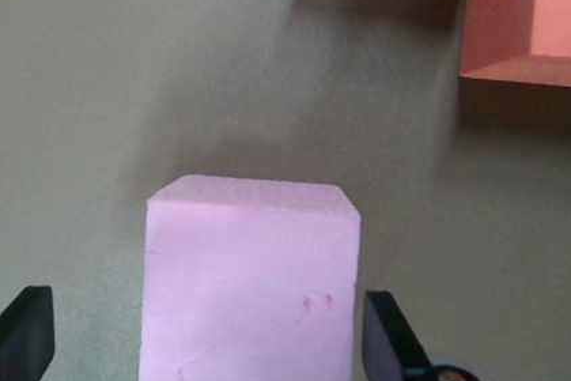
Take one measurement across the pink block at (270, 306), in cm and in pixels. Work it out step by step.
Actual size: about 5.8 cm
Opposite edges: (144, 300), (352, 311)
Size in pixels = sqrt((352 - 144)^2 + (311 - 300)^2) = 208 px
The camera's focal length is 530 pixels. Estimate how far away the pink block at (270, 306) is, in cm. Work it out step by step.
Depth = focal length * actual size / size in pixels = 530 * 5.8 / 208 = 14.8 cm
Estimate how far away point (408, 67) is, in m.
0.203
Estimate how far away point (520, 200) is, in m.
0.199
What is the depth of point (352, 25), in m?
0.205
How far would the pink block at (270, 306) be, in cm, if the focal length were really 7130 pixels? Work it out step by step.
Depth = focal length * actual size / size in pixels = 7130 * 5.8 / 208 = 198.8 cm
